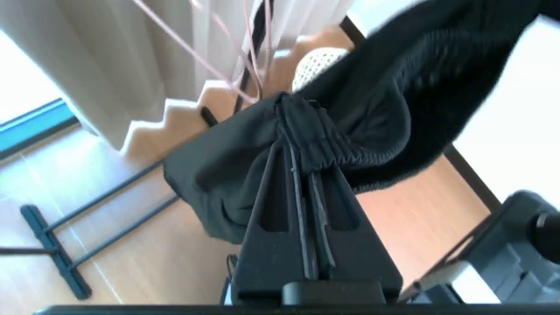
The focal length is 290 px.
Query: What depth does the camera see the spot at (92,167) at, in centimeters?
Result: Depth: 115.9 cm.
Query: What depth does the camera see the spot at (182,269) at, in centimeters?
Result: Depth: 113.8 cm.
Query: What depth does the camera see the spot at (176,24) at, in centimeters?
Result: Depth: 82.9 cm.
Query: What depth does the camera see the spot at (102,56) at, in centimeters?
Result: Depth: 77.4 cm.
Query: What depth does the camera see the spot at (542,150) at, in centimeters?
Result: Depth: 126.2 cm.
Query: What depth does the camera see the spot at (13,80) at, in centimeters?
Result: Depth: 95.2 cm.
